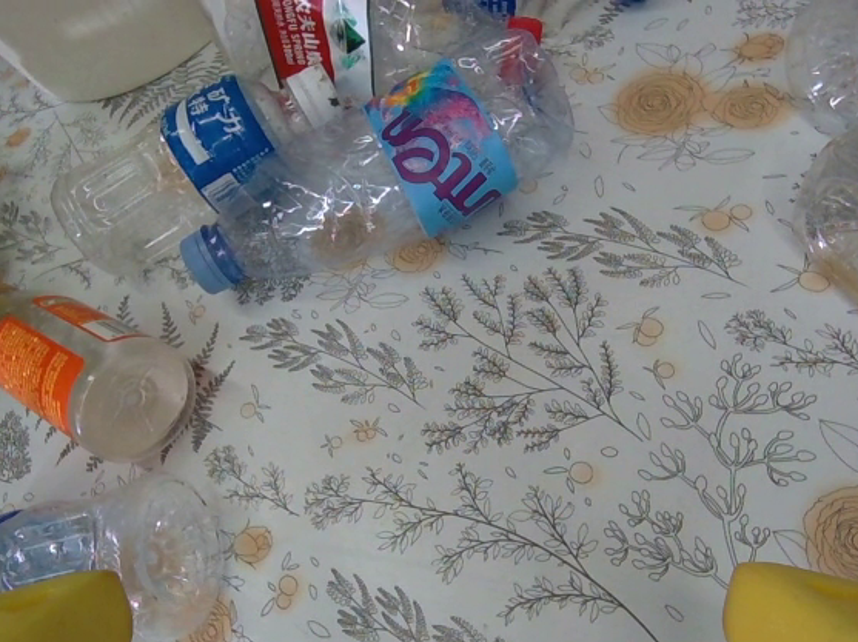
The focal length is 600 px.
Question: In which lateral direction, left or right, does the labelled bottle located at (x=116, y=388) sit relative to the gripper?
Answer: Left.

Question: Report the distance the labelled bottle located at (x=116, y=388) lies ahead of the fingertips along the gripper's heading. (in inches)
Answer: 6.3 in.

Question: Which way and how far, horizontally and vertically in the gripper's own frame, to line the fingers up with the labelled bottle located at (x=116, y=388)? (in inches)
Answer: Left 5.1 in, then down 1.7 in.

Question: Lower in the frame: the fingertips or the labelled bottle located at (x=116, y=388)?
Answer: The fingertips.

